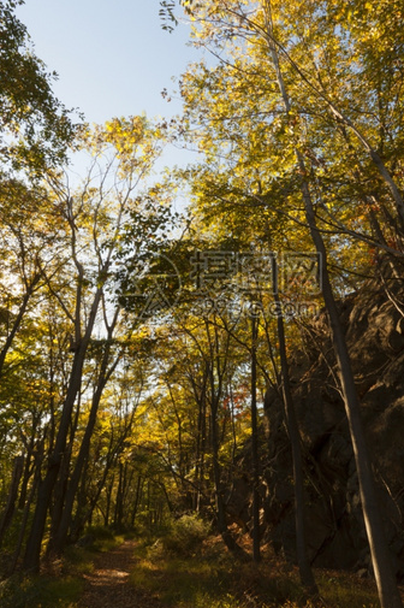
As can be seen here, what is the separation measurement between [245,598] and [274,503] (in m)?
8.01

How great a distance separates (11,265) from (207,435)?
65.6 feet

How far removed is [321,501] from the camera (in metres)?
16.2

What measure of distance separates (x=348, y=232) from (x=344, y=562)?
1293cm

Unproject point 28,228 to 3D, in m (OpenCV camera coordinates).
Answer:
(-7.04, -3.10, 15.70)

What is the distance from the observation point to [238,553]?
16.2 m

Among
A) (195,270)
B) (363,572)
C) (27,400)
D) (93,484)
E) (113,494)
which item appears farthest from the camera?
(113,494)

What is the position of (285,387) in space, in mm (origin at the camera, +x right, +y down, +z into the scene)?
(2581, 2533, 11797)

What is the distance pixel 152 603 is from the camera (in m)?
12.1

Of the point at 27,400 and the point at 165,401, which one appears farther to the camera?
the point at 165,401

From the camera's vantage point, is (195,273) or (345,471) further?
(345,471)

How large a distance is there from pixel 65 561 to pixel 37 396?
7484mm

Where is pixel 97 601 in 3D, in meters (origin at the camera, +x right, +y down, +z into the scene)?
(-3.18, 9.12, 12.38)

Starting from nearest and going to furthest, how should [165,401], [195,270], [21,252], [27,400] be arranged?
[195,270] < [21,252] < [27,400] < [165,401]

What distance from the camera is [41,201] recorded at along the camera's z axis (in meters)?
15.5

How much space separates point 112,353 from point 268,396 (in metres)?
9.92

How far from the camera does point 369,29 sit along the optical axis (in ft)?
28.0

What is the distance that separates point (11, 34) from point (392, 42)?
8087mm

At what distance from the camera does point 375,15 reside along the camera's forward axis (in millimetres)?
8055

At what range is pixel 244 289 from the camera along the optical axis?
13611mm

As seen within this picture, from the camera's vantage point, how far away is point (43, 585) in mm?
11313

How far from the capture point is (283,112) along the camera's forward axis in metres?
9.79

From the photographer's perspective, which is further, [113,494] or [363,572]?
[113,494]
